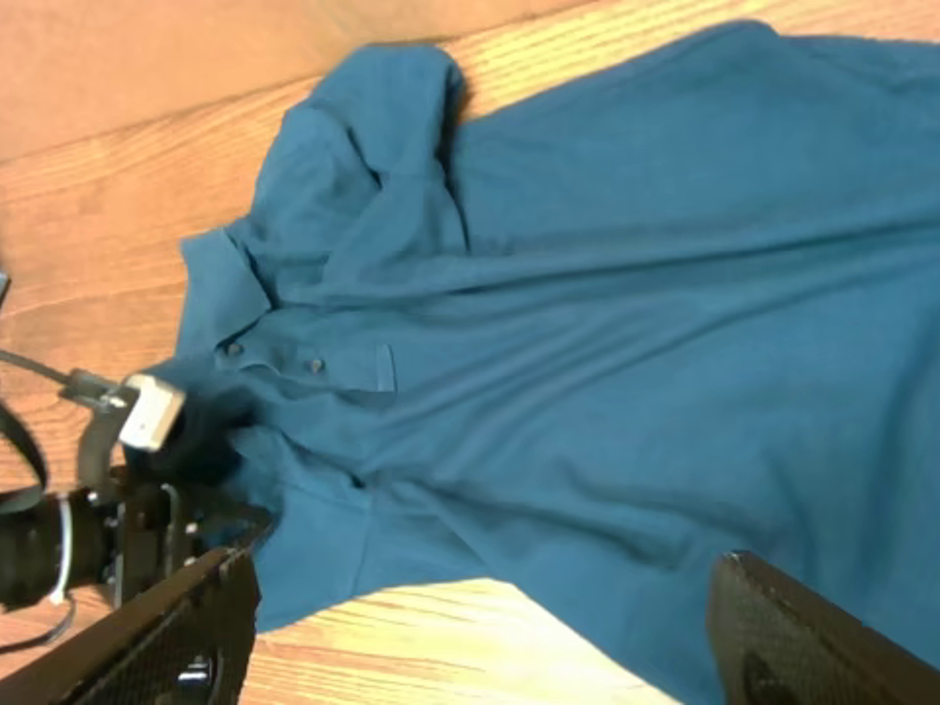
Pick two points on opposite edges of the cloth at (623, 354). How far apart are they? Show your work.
Actual size ≈ 38.1 cm
Edge pixels: (622, 662), (625, 63)
Size in pixels = sqrt((625 - 622)^2 + (662 - 63)^2) = 599 px
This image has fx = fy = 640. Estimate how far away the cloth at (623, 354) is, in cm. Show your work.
Distance = focal length * actual size / size in pixels = 640 * 38.1 / 599 = 40.7 cm
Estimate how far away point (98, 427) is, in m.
0.38
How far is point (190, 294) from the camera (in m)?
0.52
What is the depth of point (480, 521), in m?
0.41
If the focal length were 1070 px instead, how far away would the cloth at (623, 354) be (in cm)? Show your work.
Distance = focal length * actual size / size in pixels = 1070 * 38.1 / 599 = 68.1 cm
